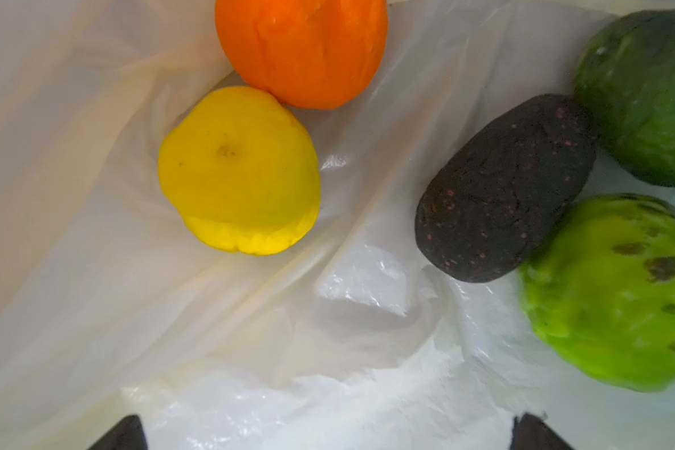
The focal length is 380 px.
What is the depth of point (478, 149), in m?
0.169
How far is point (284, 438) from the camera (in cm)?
23.2
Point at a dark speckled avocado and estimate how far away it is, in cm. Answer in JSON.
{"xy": [504, 190], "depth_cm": 16.3}
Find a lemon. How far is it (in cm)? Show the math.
Location: (238, 171)
Opposite edges: (186, 117), (304, 235)
Apparent size = √((304 - 186)² + (235 - 117)²) = 167 px
Actual size ≈ 6.7 cm
Distance from the camera = focal length · actual size / apparent size = 380 · 6.7 / 167 = 15.2 cm
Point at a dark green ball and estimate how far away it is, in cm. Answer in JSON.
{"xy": [671, 97], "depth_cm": 15.0}
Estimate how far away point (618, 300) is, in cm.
14.7
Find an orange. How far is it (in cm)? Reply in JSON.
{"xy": [300, 5], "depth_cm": 14.0}
